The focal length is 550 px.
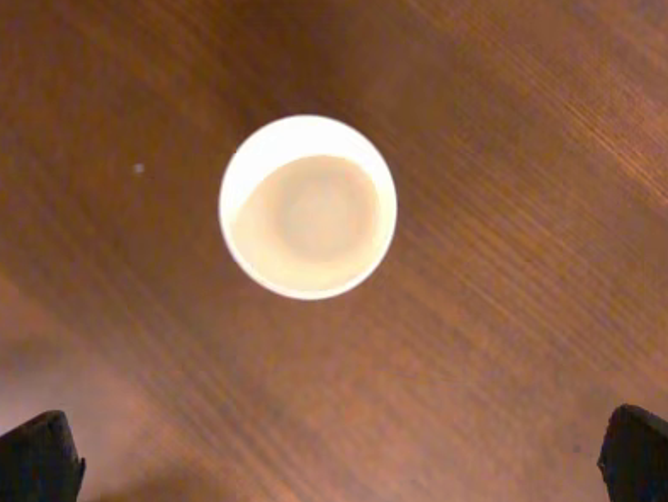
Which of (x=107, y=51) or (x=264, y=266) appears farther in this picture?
(x=107, y=51)

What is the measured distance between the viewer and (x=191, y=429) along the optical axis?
33.1cm

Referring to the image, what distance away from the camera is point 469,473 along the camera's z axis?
31.9 cm

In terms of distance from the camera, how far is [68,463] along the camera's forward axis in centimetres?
9.5

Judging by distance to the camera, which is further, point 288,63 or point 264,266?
point 288,63

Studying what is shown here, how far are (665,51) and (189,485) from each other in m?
0.378

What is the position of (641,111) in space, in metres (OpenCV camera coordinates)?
(0.178, -0.081, 0.312)

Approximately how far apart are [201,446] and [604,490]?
23.6 centimetres

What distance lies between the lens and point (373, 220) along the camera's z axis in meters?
0.295

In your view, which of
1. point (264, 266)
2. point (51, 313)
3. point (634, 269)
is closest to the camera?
point (264, 266)

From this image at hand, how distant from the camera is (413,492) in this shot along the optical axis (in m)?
0.322

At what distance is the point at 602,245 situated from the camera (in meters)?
0.313

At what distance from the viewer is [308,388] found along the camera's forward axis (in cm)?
32.6

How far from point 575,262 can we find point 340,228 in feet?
0.449

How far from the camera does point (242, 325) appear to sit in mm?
329

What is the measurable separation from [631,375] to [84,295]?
326mm

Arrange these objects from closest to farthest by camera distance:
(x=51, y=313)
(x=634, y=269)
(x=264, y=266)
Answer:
(x=264, y=266) < (x=634, y=269) < (x=51, y=313)

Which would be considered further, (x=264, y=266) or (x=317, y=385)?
(x=317, y=385)

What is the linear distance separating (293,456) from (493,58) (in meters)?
0.261

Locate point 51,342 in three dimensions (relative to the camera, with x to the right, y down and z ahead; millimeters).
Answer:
(-170, 55, 337)

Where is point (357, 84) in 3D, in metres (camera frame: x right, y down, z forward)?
(0.014, -0.098, 0.323)

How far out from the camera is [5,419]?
0.339 m

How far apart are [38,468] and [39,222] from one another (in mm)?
290
